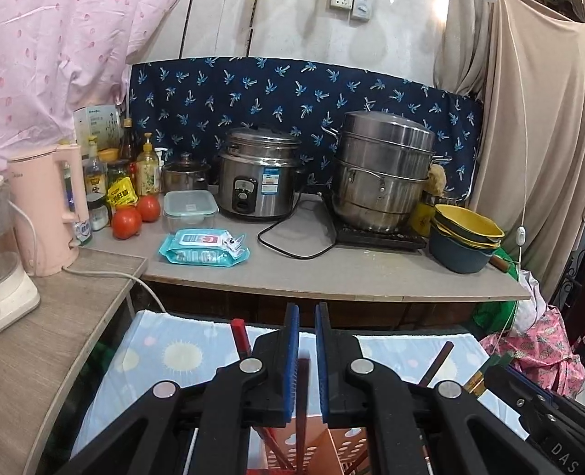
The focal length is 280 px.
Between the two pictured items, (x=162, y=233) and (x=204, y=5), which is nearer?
(x=162, y=233)

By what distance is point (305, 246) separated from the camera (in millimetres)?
739

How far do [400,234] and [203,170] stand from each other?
2.243ft

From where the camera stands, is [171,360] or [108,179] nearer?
[171,360]

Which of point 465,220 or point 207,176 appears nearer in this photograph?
point 465,220

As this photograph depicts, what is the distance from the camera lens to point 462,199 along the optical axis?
975 millimetres

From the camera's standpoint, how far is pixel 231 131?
2.550ft

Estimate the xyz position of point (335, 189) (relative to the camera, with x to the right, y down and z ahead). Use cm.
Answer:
(12.7, -14.2, 82.8)

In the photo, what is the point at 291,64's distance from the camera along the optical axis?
0.877m

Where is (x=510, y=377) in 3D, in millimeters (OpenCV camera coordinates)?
(136, 89, 121)

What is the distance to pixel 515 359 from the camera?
2.189 ft

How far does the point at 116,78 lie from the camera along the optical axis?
2.520 feet

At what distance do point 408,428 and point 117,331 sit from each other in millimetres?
611

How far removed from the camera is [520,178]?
87.9cm

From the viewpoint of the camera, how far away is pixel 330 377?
7.7 cm

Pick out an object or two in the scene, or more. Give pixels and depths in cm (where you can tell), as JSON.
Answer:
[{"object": "pink kettle", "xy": [51, 208]}, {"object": "rice cooker", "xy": [258, 180], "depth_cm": 77.0}, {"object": "counter", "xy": [352, 270], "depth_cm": 66.2}, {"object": "blue patterned cloth", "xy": [178, 353], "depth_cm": 38.8}, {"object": "dark red chopstick", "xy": [303, 403]}]

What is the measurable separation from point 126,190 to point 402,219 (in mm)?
847

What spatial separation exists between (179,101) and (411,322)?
3.719 feet
